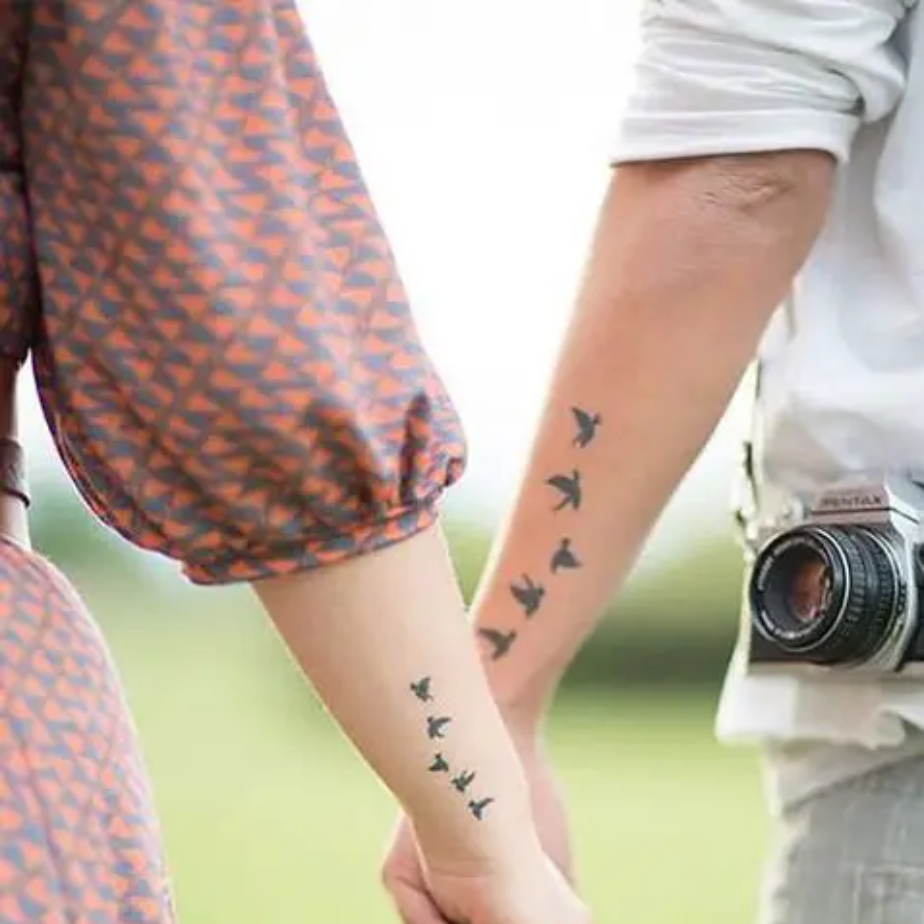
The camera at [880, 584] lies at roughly 5ft from the camera.
